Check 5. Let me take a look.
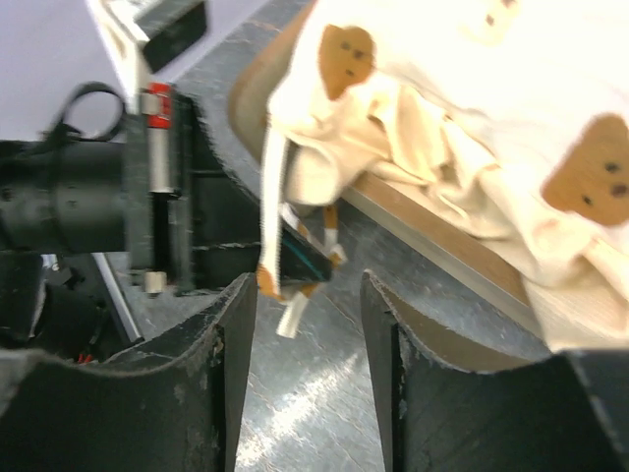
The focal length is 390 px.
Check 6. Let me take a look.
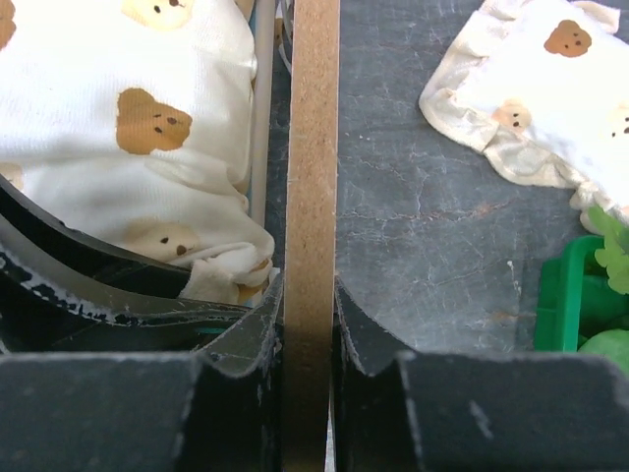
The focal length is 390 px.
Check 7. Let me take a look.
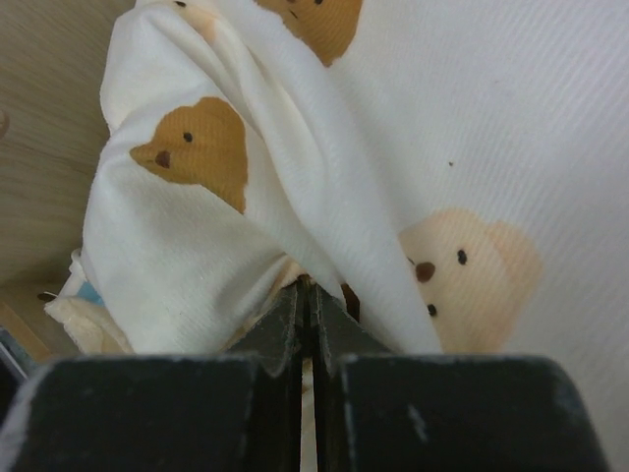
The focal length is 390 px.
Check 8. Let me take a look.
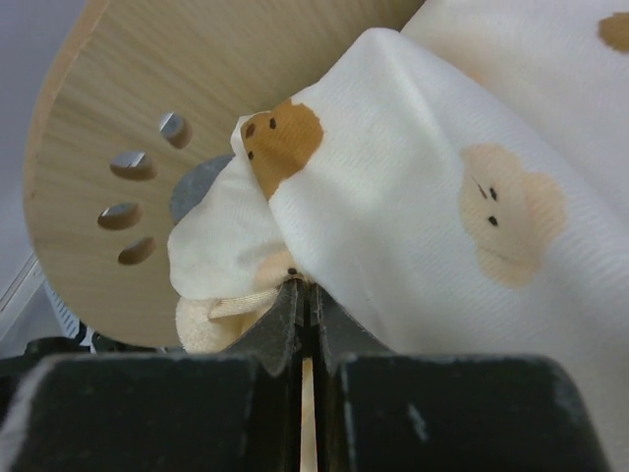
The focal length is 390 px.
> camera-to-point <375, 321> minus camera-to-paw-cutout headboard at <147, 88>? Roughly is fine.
around -23 mm
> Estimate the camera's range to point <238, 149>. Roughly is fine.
around 137 mm
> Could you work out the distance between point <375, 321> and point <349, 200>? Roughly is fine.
around 39 mm
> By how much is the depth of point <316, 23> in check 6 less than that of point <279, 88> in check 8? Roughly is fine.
77 mm
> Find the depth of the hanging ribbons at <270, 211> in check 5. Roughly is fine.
around 202 mm
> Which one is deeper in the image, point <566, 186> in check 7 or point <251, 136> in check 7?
point <251, 136> in check 7
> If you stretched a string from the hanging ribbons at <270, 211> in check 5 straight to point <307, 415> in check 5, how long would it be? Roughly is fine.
around 170 mm
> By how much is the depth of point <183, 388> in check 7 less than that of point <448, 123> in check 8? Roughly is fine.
81 mm
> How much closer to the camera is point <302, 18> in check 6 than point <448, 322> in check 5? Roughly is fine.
182 mm
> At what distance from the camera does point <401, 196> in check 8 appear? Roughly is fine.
around 120 mm
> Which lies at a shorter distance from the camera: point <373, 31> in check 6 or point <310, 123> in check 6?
point <310, 123> in check 6
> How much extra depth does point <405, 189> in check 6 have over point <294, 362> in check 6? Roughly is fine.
around 270 mm
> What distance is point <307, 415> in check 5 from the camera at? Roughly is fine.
around 286 mm
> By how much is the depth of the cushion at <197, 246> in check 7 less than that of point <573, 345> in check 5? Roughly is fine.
21 mm
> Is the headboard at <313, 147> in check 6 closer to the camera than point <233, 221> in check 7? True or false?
true
